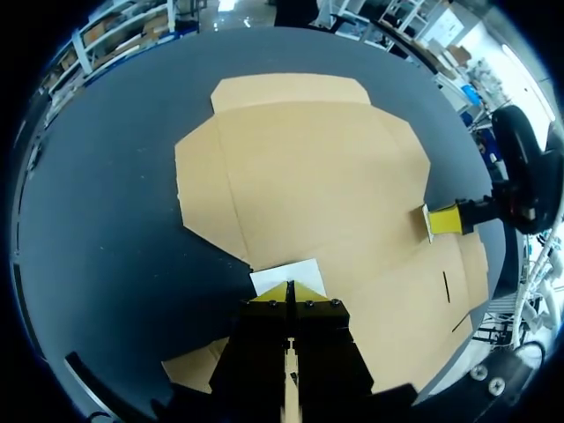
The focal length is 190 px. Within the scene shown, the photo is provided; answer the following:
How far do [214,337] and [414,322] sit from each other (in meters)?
0.185

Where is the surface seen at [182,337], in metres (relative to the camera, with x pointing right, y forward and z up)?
(-0.077, 0.096, -0.086)

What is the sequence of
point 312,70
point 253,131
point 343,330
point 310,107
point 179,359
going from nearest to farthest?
1. point 343,330
2. point 179,359
3. point 253,131
4. point 310,107
5. point 312,70

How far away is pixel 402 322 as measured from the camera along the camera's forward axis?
13.3cm

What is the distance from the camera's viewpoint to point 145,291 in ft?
0.319

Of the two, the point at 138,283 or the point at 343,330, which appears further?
the point at 138,283

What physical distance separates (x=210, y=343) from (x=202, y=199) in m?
0.104

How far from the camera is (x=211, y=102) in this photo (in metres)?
0.144

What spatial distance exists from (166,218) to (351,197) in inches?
5.79

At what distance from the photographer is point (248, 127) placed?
0.476 ft

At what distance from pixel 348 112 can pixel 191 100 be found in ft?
0.559

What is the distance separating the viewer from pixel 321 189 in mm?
145

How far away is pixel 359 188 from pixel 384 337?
13.9 cm

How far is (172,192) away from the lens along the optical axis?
0.119 meters

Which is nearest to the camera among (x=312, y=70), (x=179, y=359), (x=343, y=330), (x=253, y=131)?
(x=343, y=330)

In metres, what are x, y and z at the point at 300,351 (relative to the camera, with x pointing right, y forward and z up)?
(0.004, 0.058, -0.051)

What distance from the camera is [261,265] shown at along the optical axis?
12.1 centimetres

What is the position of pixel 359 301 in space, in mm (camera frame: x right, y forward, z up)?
(56, 130, -67)

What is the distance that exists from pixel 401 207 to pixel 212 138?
0.185 meters

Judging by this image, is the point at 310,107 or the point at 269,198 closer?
the point at 269,198

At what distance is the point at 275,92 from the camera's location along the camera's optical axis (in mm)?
160

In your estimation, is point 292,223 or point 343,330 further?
point 292,223

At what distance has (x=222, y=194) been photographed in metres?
0.125
